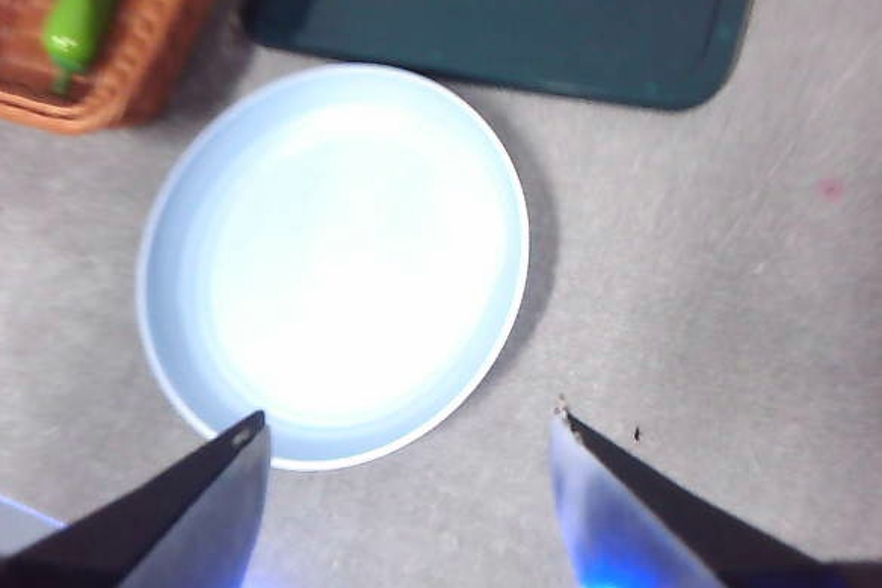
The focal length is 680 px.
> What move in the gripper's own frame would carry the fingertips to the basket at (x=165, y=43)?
130 mm to the left, 66 mm up, 283 mm forward.
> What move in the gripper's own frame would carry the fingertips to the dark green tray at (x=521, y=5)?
56 mm to the right, 85 mm up, 276 mm forward.
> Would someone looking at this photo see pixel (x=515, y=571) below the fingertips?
Yes.
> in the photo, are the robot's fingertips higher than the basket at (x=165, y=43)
No.
